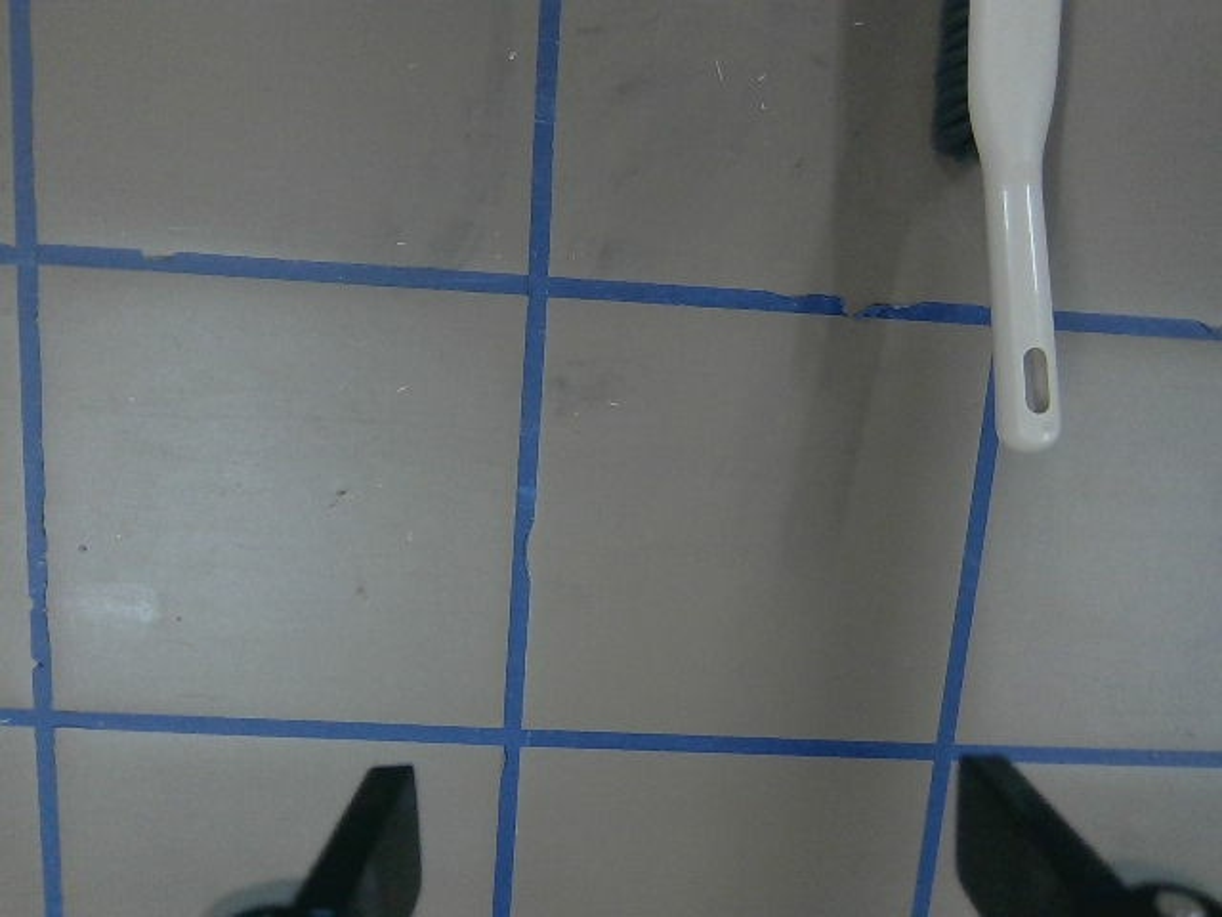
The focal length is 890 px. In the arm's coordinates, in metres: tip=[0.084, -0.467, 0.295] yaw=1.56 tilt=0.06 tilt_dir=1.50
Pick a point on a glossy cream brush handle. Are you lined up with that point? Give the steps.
Glossy cream brush handle: pixel (1016, 33)
Where the gripper would land: (610, 512)
Offset right in the image ≈ 0.173 m
Offset up in the image ≈ 0.210 m
Image right, in the arm's axes = (cos(yaw), sin(yaw)) = (cos(1.56), sin(1.56)) = (0.011, 1.000)
Image up, in the arm's axes = (-sin(yaw), cos(yaw)) = (-1.000, 0.011)
Move = offset right × image right + offset up × image up = 0.173 × (0.011, 1.000) + 0.210 × (-1.000, 0.011) = (-0.208, 0.175) m
New position = tip + move = (0.084, -0.467) + (-0.208, 0.175) = (-0.124, -0.292) m
Distance to move = √((-0.208)² + 0.175²) = 0.272 m
Lined up (within 0.02 m)? 0.272 ≥ 0.02, so no
